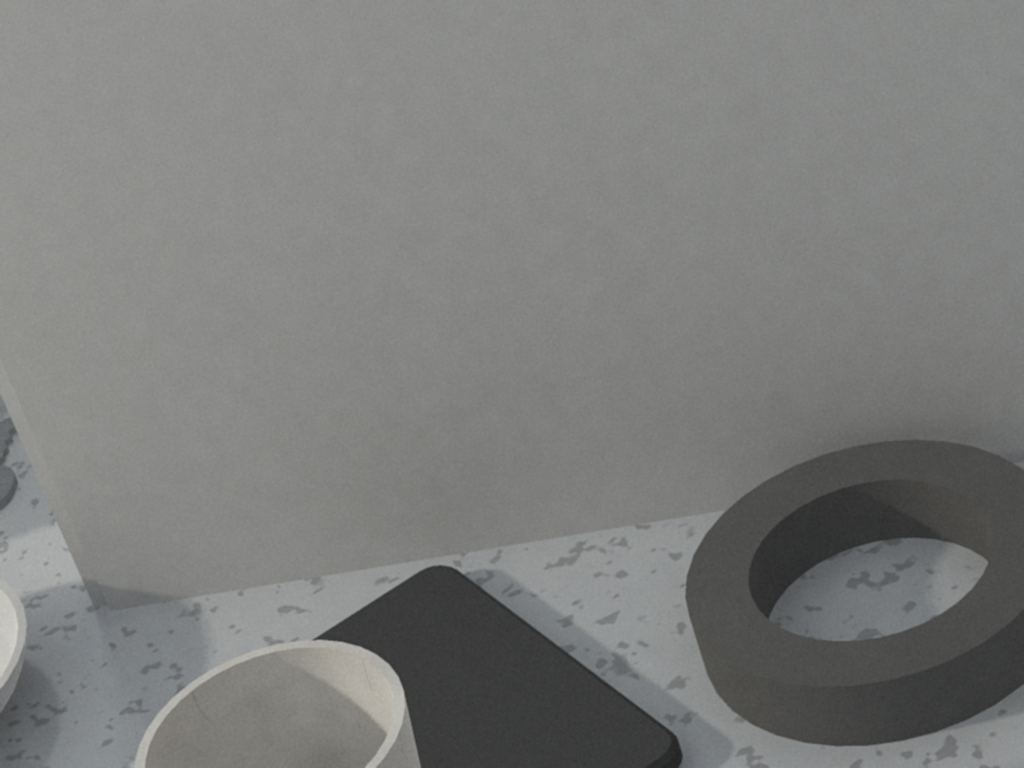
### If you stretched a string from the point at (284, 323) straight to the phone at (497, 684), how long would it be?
5.3 inches

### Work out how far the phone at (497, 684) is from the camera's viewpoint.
42.0 inches

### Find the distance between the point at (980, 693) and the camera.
39.6 inches

